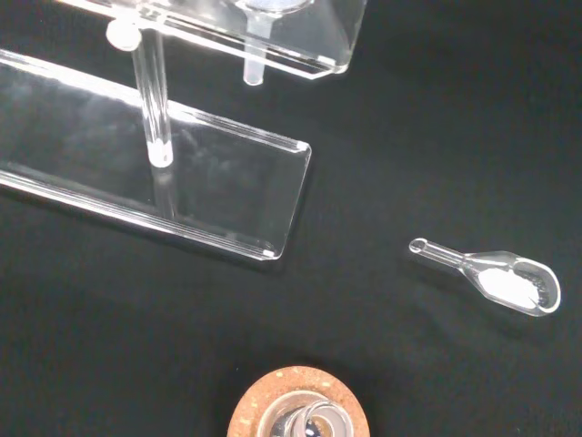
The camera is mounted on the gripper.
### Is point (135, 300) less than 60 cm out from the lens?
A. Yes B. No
A

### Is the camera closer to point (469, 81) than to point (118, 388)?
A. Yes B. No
B

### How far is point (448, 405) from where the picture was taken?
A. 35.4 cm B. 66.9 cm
A

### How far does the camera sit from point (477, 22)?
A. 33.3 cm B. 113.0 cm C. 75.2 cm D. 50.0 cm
D

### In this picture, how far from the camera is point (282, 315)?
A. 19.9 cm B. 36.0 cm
B

